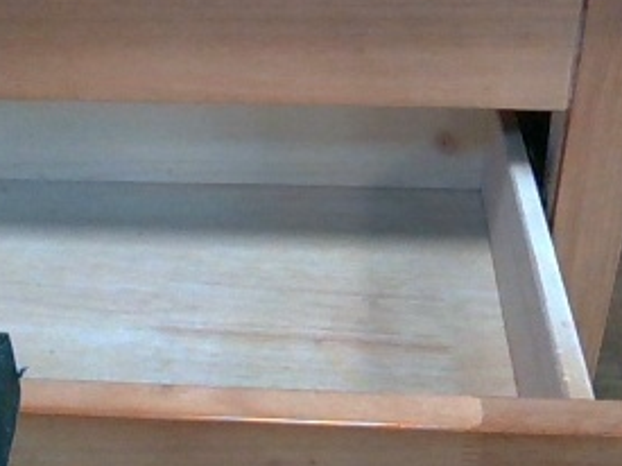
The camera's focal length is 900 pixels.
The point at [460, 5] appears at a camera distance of 14.9 in.
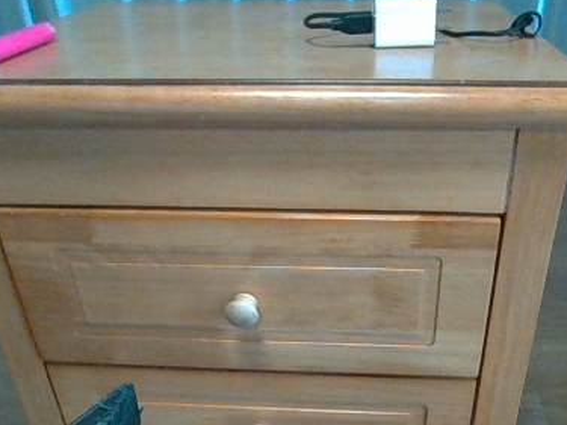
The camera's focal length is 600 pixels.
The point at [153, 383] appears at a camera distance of 20.5 in.
